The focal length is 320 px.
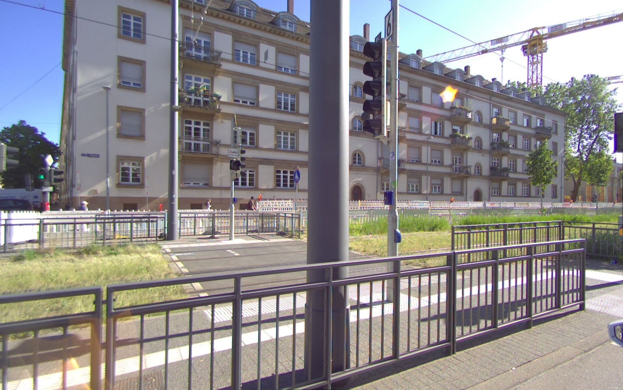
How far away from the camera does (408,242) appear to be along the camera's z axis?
34.9 feet

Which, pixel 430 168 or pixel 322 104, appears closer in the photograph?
pixel 322 104

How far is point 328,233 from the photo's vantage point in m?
13.8

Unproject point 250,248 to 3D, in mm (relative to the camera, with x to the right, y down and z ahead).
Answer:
(-1954, 1506, 9898)

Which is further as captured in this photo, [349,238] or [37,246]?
[349,238]

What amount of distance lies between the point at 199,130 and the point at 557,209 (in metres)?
30.9

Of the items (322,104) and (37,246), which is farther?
(37,246)

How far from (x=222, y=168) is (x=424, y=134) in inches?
890

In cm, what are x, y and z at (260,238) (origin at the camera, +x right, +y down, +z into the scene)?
(-200, 148, 1204)

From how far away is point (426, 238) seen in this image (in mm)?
11358

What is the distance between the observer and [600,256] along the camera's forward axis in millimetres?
8509

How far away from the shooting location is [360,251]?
369 inches

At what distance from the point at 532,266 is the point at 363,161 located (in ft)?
80.6

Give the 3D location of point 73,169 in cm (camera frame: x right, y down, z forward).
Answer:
(-1546, -169, 2056)

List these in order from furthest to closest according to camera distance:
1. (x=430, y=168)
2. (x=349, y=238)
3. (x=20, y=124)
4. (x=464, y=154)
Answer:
(x=20, y=124), (x=464, y=154), (x=430, y=168), (x=349, y=238)

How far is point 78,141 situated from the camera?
20016 millimetres

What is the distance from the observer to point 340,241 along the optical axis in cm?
1106

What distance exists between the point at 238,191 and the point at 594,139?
58.4 m

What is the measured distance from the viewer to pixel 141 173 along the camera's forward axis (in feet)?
71.3

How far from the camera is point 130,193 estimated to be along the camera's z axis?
21.4 metres

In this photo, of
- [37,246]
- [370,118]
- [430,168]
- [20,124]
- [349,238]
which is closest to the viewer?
[370,118]

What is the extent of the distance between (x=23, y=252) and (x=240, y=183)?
17624 mm

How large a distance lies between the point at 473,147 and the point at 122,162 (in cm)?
3811
